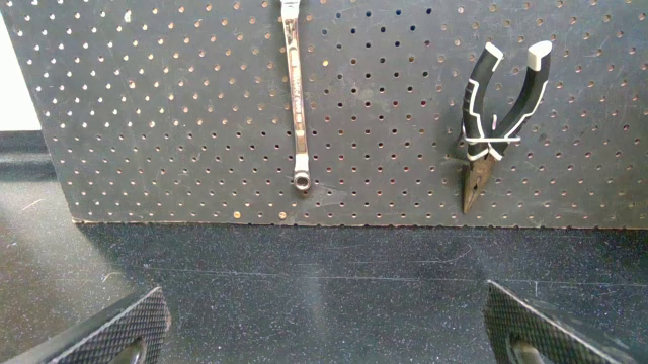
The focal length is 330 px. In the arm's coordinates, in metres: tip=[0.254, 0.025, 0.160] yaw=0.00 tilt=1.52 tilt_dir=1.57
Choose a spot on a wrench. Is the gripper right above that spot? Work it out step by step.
Wrench: pixel (295, 101)
Where the gripper would land: below the picture
Offset right in the picture ≈ -0.036 m
Offset up in the picture ≈ 0.241 m
Picture right, in the arm's axes = (cos(yaw), sin(yaw)) = (cos(0.00), sin(0.00)) = (1.000, 0.000)
Picture up, in the arm's axes = (-sin(yaw), cos(yaw)) = (0.000, 1.000)
Move = offset right × picture right + offset up × picture up = -0.036 × (1.000, 0.000) + 0.241 × (0.000, 1.000) = (-0.036, 0.241) m
Target = tip + move = (0.254, 0.025) + (-0.036, 0.241) = (0.218, 0.266) m
Length of the move = √((-0.036)² + 0.241²) = 0.244 m
Lined up (within 0.02 m)? 0.244 ≥ 0.02, so no
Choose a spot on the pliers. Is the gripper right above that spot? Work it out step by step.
Pliers: pixel (474, 108)
Where the gripper would land: below the picture
Offset right in the picture ≈ 0.119 m
Offset up in the picture ≈ 0.211 m
Picture right, in the arm's axes = (cos(yaw), sin(yaw)) = (cos(0.00), sin(0.00)) = (1.000, 0.000)
Picture up, in the arm's axes = (-sin(yaw), cos(yaw)) = (0.000, 1.000)
Move = offset right × picture right + offset up × picture up = 0.119 × (1.000, 0.000) + 0.211 × (0.000, 1.000) = (0.119, 0.211) m
Target = tip + move = (0.254, 0.025) + (0.119, 0.211) = (0.373, 0.236) m
Length of the move = √(0.119² + 0.211²) = 0.242 m
Lined up (within 0.02 m)? 0.242 ≥ 0.02, so no
